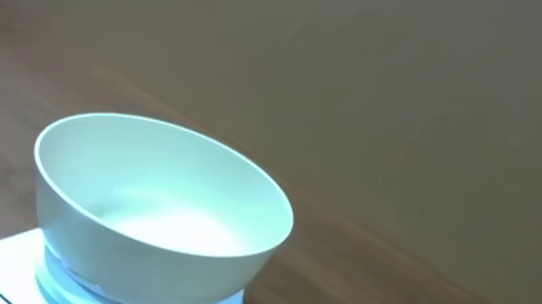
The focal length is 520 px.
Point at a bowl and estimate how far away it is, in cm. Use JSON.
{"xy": [167, 215], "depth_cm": 39.9}
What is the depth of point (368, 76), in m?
0.611
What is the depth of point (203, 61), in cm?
69.9
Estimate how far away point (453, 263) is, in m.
0.624
